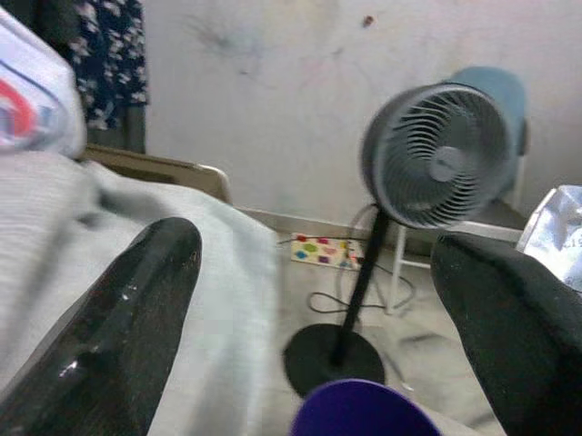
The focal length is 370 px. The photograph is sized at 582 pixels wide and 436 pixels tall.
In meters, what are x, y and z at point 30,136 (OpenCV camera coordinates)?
(-0.166, -0.051, 0.234)

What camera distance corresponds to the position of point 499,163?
677 millimetres

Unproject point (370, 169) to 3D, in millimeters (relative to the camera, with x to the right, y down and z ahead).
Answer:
(134, -83, 645)

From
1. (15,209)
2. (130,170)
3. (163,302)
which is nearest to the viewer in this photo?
(163,302)

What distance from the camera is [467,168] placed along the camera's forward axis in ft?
2.192

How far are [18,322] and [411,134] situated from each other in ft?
1.979

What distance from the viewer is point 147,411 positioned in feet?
0.236

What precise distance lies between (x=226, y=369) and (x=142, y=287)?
132mm

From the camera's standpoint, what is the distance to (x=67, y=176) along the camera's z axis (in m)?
0.203

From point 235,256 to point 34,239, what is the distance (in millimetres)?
113

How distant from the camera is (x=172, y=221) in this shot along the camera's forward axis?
0.307ft

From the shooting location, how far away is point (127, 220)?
217 mm

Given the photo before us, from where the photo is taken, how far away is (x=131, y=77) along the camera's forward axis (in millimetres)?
1034

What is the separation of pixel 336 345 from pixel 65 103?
34.57 inches

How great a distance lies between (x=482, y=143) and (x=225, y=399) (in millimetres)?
647

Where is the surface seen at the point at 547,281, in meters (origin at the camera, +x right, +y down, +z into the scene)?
(0.048, 0.012, 0.069)

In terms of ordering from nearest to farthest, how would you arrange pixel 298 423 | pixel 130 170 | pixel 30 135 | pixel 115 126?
pixel 30 135 → pixel 130 170 → pixel 298 423 → pixel 115 126

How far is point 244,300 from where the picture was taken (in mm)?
219

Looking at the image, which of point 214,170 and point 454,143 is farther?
point 454,143

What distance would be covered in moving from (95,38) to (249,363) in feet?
2.738

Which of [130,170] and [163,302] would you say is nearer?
[163,302]

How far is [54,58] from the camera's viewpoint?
12.10 inches

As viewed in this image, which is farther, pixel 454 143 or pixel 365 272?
pixel 365 272
